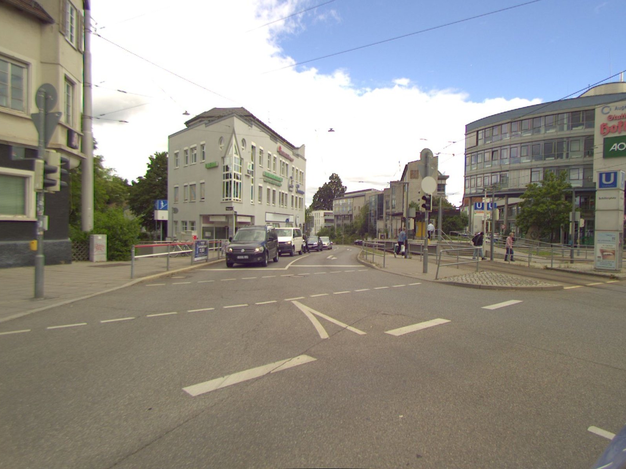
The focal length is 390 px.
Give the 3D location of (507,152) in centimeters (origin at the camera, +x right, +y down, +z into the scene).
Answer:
(2754, -1122, 5382)

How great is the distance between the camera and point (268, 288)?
9.82m

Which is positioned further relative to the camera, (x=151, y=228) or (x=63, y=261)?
(x=151, y=228)

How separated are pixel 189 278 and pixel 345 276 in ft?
15.9

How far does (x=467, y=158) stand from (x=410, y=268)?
52565 millimetres

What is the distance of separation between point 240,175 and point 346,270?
62.7ft

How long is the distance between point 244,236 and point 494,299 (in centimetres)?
1339

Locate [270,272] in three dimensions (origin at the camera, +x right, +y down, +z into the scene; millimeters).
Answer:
(-1485, 1284, 13870)

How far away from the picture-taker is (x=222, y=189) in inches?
1235

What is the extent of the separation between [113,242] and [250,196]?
16.2 metres

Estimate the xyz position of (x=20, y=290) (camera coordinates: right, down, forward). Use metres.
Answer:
(-6.88, 1.26, 9.44)

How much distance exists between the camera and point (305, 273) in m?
13.2

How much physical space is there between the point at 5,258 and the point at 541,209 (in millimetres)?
47209

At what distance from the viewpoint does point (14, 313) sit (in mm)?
6808

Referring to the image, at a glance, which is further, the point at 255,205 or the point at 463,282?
the point at 255,205

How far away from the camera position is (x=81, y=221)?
1821cm

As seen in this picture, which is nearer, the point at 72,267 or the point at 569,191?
the point at 72,267

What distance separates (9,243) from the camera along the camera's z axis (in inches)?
559

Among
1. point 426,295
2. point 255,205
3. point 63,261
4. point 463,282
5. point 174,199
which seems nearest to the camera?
point 426,295

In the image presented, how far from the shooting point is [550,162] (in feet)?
161

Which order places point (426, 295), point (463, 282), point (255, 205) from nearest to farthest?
point (426, 295)
point (463, 282)
point (255, 205)

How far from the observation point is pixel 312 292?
913 cm

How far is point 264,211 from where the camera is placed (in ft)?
121
